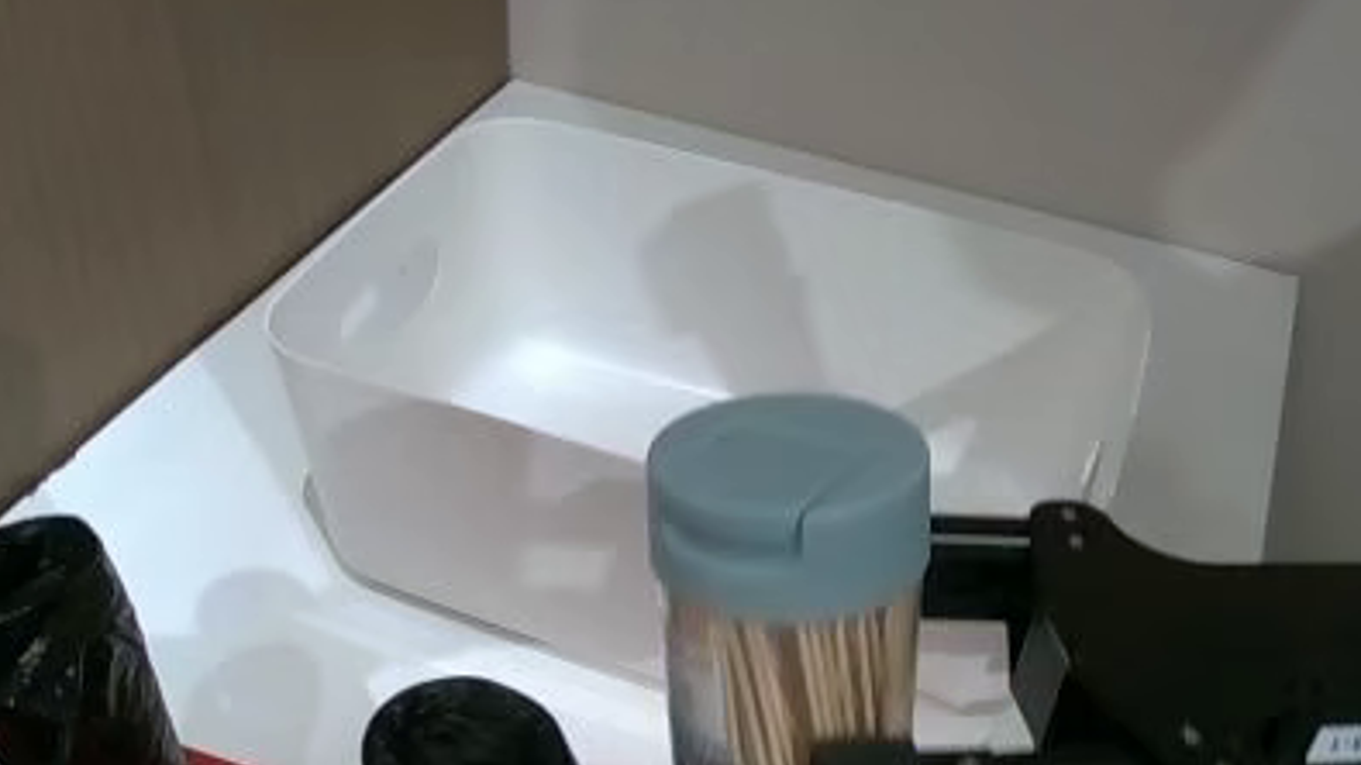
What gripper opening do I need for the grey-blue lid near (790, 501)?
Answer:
4.6 centimetres.
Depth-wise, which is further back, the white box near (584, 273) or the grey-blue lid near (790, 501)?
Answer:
The white box.
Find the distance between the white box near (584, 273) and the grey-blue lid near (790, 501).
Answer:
42.9 centimetres.
